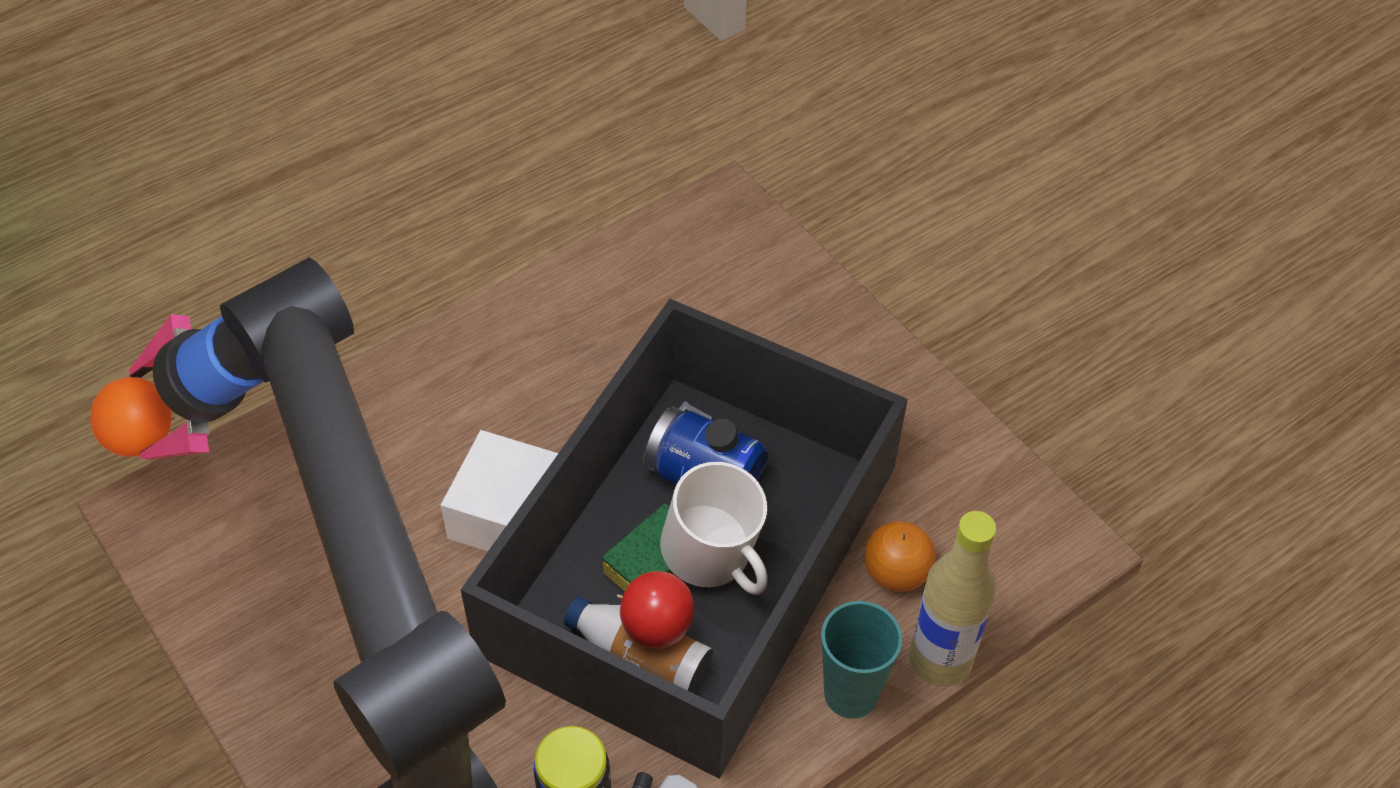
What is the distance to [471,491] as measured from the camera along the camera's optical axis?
1.56 meters

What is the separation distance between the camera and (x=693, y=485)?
1.54 m

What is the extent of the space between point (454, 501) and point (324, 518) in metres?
0.39

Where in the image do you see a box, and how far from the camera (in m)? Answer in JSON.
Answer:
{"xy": [491, 488], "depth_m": 1.567}

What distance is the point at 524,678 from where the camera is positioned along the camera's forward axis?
1.51 metres

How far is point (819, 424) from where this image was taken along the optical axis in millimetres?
1651

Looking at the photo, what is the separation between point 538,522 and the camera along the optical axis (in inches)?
59.78

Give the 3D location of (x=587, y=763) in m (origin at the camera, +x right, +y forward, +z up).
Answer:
(-0.093, 1.347, -0.304)

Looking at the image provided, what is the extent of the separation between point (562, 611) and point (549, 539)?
0.228 ft

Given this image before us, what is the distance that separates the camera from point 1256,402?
9.021 feet

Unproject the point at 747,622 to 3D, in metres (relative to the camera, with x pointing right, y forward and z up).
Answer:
(0.045, 1.551, -0.217)

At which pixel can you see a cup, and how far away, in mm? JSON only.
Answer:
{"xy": [858, 647], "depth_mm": 1491}

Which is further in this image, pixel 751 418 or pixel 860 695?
pixel 751 418

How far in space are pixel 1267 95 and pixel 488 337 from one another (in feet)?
6.67

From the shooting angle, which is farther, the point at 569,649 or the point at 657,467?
the point at 657,467

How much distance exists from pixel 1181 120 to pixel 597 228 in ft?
3.78

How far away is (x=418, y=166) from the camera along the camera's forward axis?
3.05m

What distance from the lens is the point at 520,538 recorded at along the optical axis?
1492mm

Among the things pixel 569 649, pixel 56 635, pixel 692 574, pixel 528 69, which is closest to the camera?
pixel 569 649
